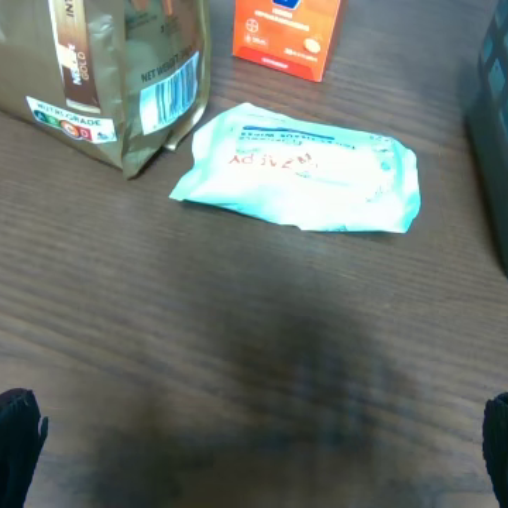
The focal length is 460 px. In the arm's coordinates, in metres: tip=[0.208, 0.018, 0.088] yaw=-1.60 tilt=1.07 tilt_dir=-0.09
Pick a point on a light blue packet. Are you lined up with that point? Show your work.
Light blue packet: pixel (316, 177)
Where the gripper would land, going straight down: (229, 488)
Error right in the picture ≈ 0.036 m
Error up in the picture ≈ 0.140 m
Picture right, in the arm's axes = (cos(yaw), sin(yaw)) = (cos(-1.60), sin(-1.60)) = (-0.029, -1.000)
Picture up, in the arm's axes = (-sin(yaw), cos(yaw)) = (1.000, -0.029)
Move = error right · picture right + error up · picture up = 0.036 · (-0.029, -1.000) + 0.140 · (1.000, -0.029) = (0.139, -0.040) m
New position = tip + move = (0.208, 0.018) + (0.139, -0.040) = (0.347, -0.022) m
Length of the move = √(0.139² + (-0.040)²) = 0.145 m
Lined up (within 0.02 m)? 0.145 ≥ 0.02, so no
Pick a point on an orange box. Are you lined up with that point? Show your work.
Orange box: pixel (284, 30)
Where the gripper would land, going straight down: (229, 488)
Error right in the picture ≈ 0.021 m
Error up in the picture ≈ 0.269 m
Picture right, in the arm's axes = (cos(yaw), sin(yaw)) = (cos(-1.60), sin(-1.60)) = (-0.029, -1.000)
Picture up, in the arm's axes = (-sin(yaw), cos(yaw)) = (1.000, -0.029)
Move = error right · picture right + error up · picture up = 0.021 · (-0.029, -1.000) + 0.269 · (1.000, -0.029) = (0.268, -0.029) m
New position = tip + move = (0.208, 0.018) + (0.268, -0.029) = (0.476, -0.011) m
Length of the move = √(0.268² + (-0.029)²) = 0.270 m
Lined up (within 0.02 m)? 0.270 ≥ 0.02, so no
